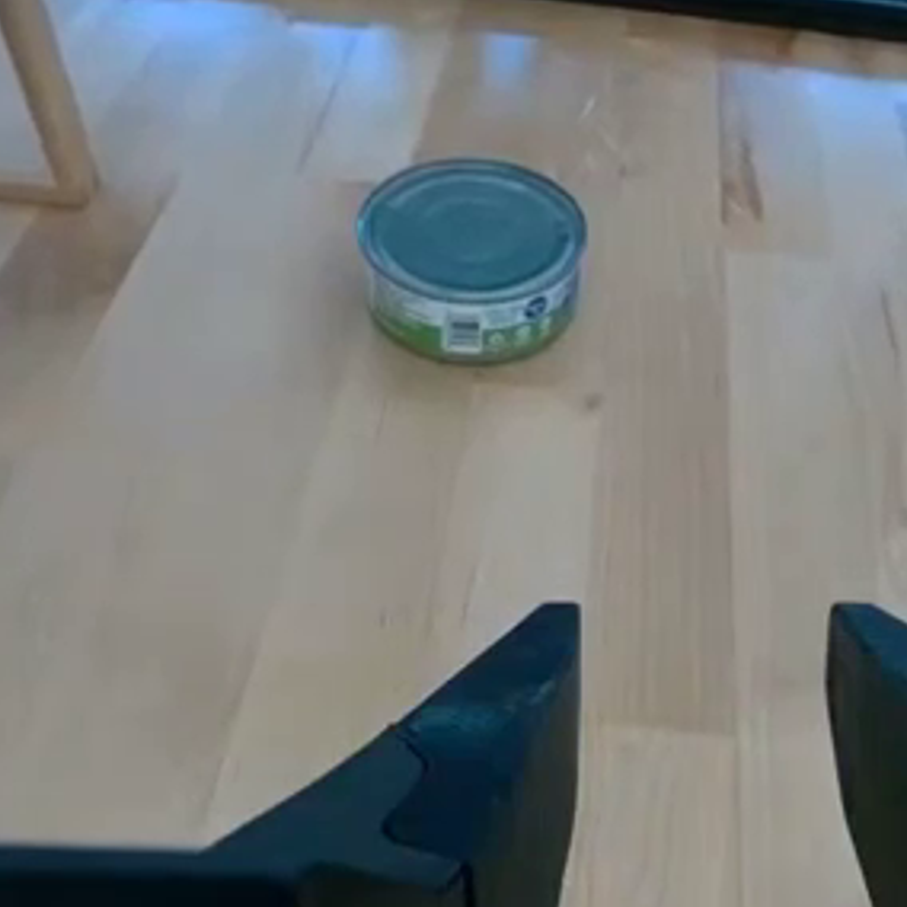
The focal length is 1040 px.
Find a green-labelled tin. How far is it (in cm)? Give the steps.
Pixel: (471, 228)
Endpoints: (368, 261), (579, 261)
Size in the image = 579 − 368 = 211 px
Actual size ≈ 7.5 cm
Distance = focal length × actual size ÷ size in the image = 1040 × 7.5 ÷ 211 = 37.0 cm
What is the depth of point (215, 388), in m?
0.362
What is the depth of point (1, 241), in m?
0.400
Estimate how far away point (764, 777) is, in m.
0.288
